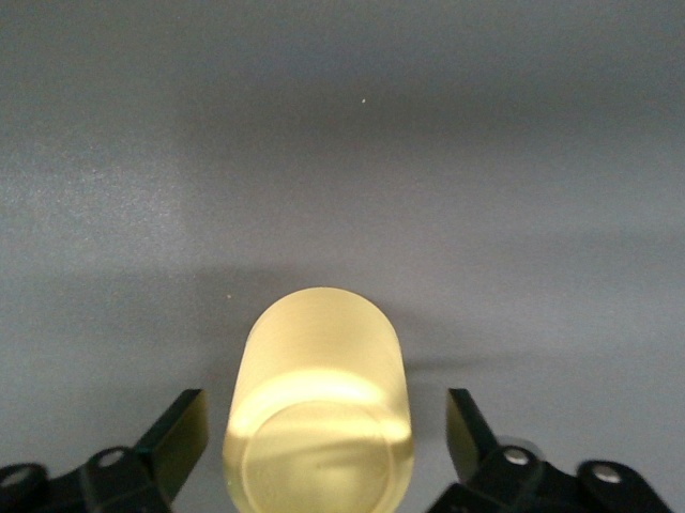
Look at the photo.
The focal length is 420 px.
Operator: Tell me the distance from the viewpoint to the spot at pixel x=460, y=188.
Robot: 7.3 in.
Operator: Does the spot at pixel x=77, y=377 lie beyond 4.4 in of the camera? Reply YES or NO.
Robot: YES.
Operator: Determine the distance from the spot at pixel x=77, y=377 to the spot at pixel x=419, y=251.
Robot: 6.5 in.
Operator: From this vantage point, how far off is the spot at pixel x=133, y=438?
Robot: 7.5 in.
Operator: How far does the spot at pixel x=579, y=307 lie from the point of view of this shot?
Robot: 7.7 in.
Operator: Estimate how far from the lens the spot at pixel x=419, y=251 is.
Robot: 7.4 in.
